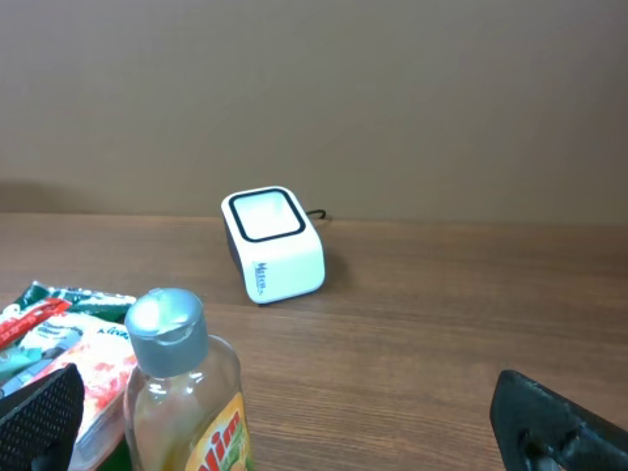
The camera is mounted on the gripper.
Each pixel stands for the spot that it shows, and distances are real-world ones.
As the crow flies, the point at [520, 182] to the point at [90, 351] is 54.7 cm.
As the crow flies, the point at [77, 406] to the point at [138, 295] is 41.8 cm.
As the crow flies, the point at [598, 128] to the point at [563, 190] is 8.3 cm.
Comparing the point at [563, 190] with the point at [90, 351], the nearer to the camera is the point at [90, 351].
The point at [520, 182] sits 57.8 cm from the camera.
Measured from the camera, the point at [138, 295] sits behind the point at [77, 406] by 38.9 cm.
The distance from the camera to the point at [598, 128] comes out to 53.4 cm.
